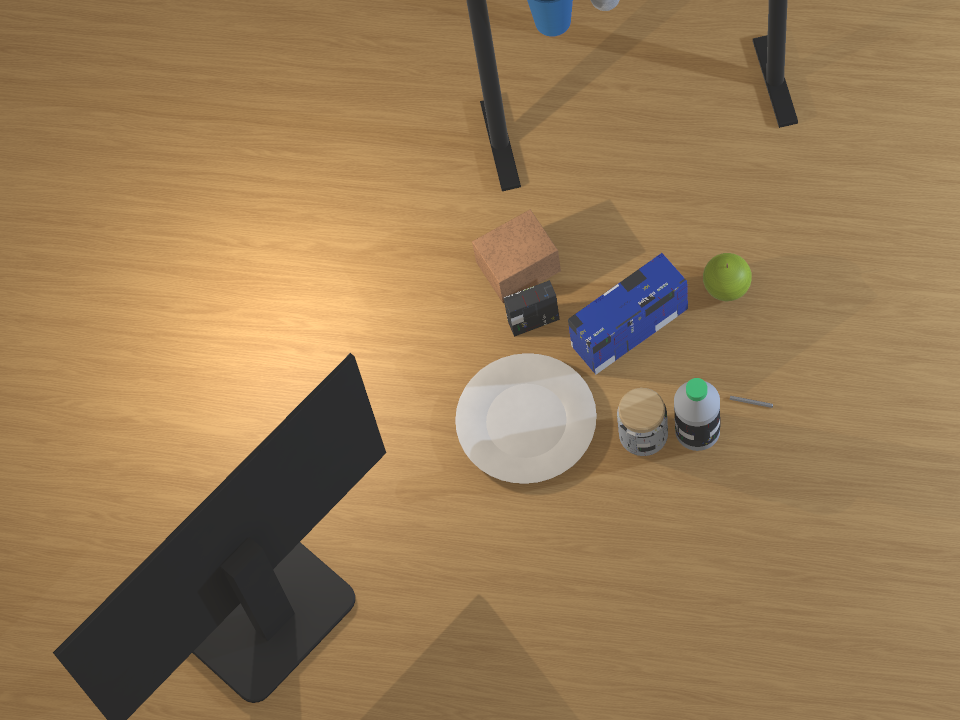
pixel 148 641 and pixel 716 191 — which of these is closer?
pixel 148 641

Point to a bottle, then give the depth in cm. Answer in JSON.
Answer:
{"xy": [697, 414], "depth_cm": 346.1}

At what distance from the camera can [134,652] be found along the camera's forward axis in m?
3.217

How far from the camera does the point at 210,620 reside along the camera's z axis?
131.94 inches

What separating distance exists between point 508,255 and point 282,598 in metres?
0.617

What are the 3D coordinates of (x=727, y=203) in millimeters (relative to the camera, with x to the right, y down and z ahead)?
(374, -236, 3725)

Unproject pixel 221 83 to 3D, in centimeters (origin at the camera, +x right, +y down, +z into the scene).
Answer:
(-40.8, -43.6, 389.4)

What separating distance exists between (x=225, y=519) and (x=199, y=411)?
50.9cm

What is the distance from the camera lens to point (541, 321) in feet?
11.983

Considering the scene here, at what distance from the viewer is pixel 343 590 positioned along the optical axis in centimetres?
351.4

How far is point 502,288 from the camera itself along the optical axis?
143.57 inches

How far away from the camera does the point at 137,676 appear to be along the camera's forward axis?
3.276 metres

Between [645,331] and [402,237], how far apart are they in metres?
0.410

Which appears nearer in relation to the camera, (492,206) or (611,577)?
(611,577)

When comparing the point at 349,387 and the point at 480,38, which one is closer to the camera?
the point at 349,387

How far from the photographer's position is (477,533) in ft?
11.621

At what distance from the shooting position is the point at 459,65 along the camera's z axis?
3.868 m

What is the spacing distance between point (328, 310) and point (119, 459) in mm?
383
